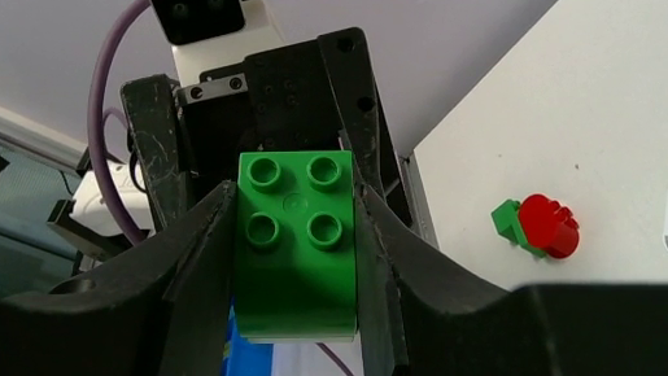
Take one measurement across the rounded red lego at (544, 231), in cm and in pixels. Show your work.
Actual size ~ 4.9 cm
Edge pixels: (536, 247), (560, 205)
Size in pixels = sqrt((560 - 536)**2 + (247 - 205)**2) = 48 px
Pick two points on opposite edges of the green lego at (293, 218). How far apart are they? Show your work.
Actual size ~ 4.9 cm
Edge pixels: (292, 151), (295, 338)
Size in pixels = sqrt((295 - 292)**2 + (338 - 151)**2) = 187 px
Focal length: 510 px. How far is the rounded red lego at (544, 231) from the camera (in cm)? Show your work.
Distance = focal length * actual size / size in pixels = 510 * 4.9 / 48 = 52.1 cm
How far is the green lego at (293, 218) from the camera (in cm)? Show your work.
Distance = focal length * actual size / size in pixels = 510 * 4.9 / 187 = 13.4 cm
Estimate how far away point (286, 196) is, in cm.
13.7
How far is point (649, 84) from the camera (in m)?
0.506
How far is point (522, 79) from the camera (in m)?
0.683
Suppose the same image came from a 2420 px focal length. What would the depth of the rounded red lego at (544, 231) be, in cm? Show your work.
Distance = focal length * actual size / size in pixels = 2420 * 4.9 / 48 = 247.0 cm
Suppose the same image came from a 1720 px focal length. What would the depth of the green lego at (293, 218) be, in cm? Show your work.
Distance = focal length * actual size / size in pixels = 1720 * 4.9 / 187 = 45.1 cm
